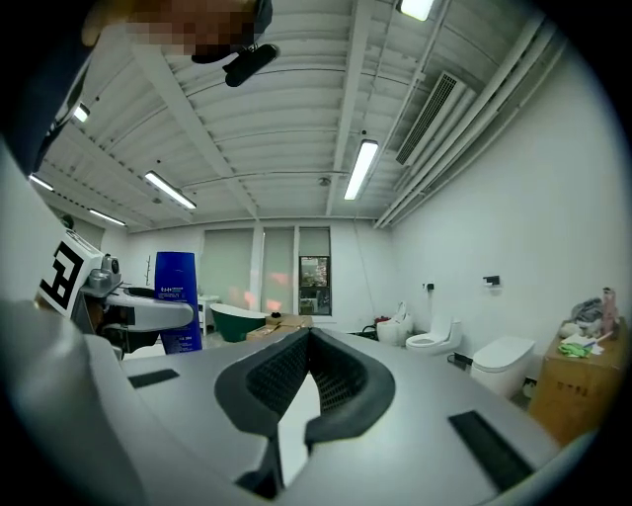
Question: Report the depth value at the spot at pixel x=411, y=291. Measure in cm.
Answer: 255.9 cm.

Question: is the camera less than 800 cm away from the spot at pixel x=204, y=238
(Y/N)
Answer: Y.

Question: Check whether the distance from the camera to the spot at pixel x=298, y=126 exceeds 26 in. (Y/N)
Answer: Y.

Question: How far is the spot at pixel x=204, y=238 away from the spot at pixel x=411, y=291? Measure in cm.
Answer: 498.2 cm.

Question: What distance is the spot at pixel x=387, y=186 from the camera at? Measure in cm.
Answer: 238.4 cm.

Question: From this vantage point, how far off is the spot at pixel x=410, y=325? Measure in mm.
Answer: 2160 mm.

